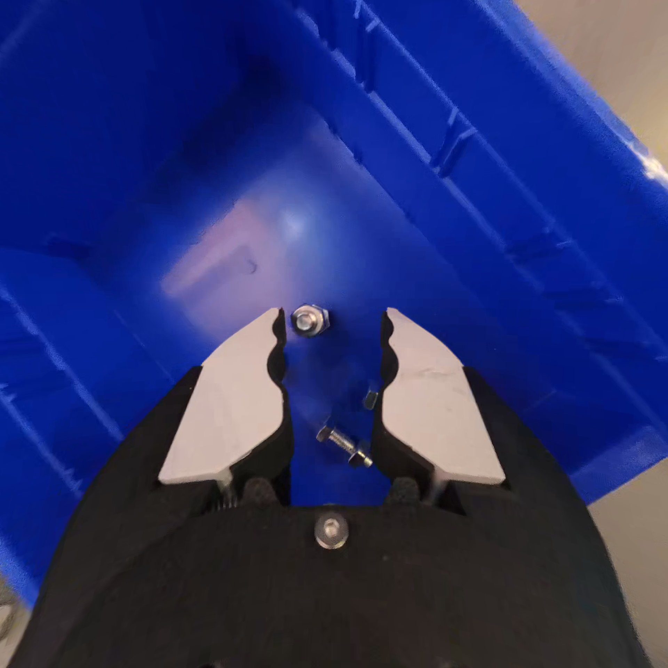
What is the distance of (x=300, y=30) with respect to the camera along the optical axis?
0.406ft

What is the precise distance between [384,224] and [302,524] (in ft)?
0.51

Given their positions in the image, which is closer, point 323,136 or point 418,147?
point 418,147

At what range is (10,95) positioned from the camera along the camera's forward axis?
115 mm

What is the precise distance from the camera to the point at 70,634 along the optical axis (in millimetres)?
38

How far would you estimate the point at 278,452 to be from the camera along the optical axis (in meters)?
0.07

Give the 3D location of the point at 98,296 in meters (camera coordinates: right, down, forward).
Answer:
(-0.157, -0.025, 0.187)

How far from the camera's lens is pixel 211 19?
0.14 meters

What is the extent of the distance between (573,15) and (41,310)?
323 millimetres

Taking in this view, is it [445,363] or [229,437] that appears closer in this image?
[229,437]

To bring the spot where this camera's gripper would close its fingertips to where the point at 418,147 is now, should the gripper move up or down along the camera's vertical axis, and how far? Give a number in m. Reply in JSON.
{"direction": "up", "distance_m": 0.066}

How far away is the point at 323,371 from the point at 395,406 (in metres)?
0.10

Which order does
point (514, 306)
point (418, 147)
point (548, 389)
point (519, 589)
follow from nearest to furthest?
point (519, 589) → point (418, 147) → point (514, 306) → point (548, 389)

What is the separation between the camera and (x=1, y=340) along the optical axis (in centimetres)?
12.9

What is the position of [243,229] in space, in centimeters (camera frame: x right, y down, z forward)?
(-5.7, -6.5, 17.6)

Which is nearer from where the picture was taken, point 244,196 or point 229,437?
point 229,437

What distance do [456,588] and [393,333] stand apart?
7.5cm

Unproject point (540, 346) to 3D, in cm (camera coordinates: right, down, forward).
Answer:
(10.4, 0.6, 14.2)

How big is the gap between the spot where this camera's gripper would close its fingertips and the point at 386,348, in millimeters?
48

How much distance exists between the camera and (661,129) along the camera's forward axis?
0.15 m

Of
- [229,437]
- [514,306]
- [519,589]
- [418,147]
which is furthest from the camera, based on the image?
[514,306]

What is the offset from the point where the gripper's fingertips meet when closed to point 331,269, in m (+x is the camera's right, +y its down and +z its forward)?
(-0.001, -0.029, 0.028)

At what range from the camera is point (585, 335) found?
110 mm

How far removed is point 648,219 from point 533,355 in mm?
102

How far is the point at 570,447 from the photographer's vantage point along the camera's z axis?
0.13 meters

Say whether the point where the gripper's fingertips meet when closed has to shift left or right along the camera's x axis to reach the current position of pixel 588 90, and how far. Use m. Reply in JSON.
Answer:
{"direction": "right", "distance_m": 0.056}

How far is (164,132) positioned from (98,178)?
4.6 cm
